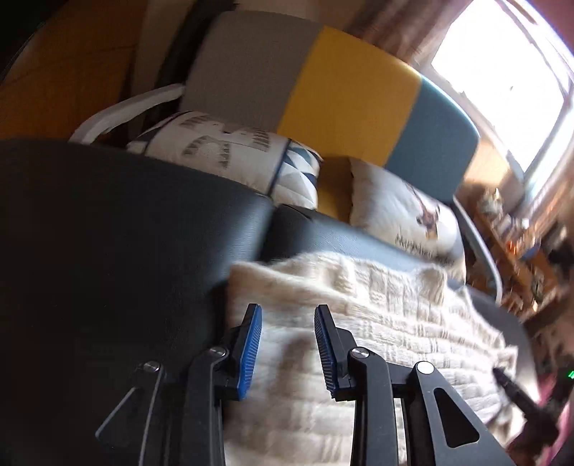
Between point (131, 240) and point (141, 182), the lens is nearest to point (131, 240).
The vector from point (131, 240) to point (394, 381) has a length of 0.196 metres.
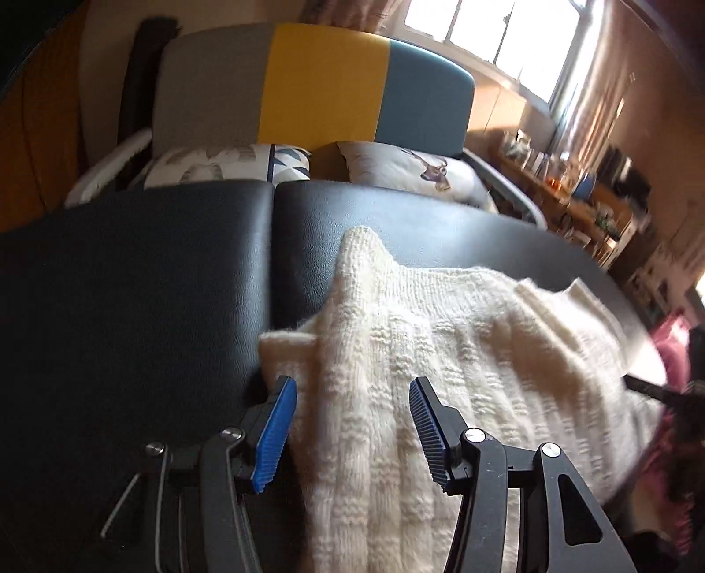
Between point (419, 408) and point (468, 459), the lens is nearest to point (468, 459).
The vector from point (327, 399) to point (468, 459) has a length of 0.072 metres.
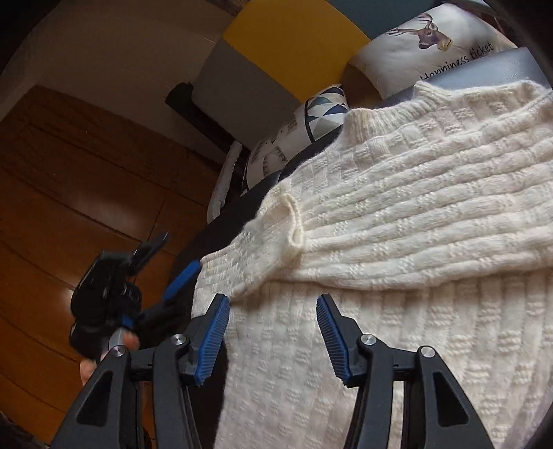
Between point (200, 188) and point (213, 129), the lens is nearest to point (213, 129).
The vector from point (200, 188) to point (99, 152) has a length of 0.774 metres.
